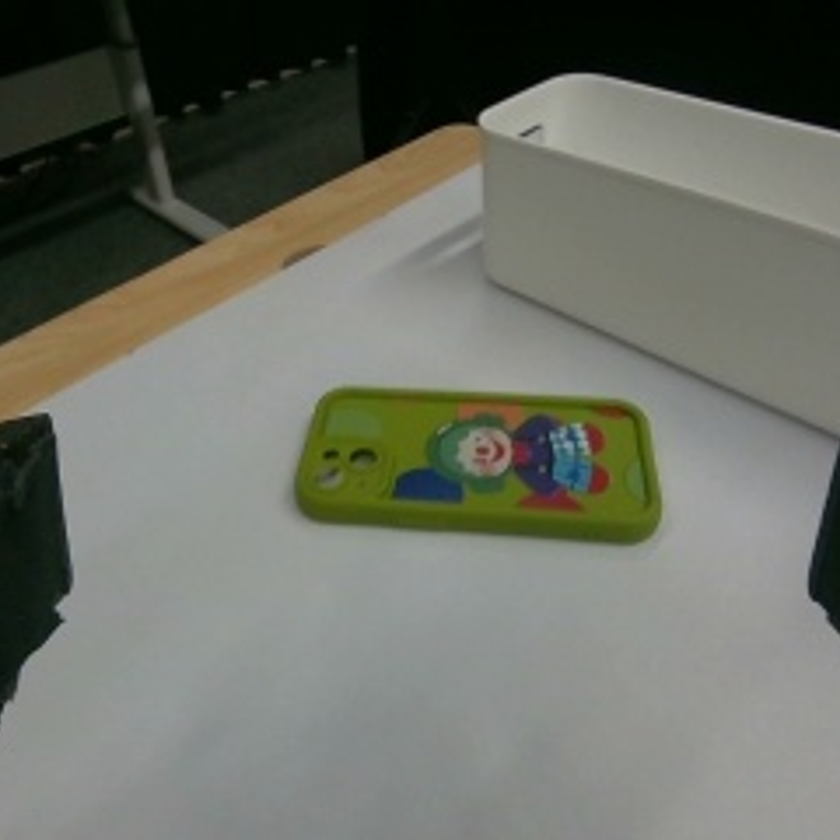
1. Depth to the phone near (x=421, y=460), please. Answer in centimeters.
It's roughly 33.0 cm from the lens.
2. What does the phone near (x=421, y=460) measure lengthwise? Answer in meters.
0.150 m end to end.
